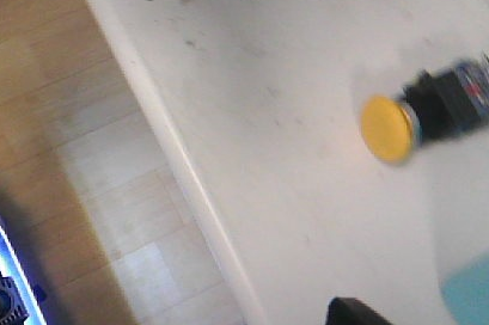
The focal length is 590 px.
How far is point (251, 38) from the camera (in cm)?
37.3
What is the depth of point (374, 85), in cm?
37.1
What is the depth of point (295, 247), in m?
0.34
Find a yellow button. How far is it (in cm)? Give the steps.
Position in the image: (387, 130)
Edge pixels: (364, 106), (410, 152)
Size in the image = √((410 − 364)² + (152 − 106)²) = 65 px
True size ≈ 3.8 cm
Distance = focal length × true size ÷ size in the image = 590 × 3.8 ÷ 65 = 34.5 cm
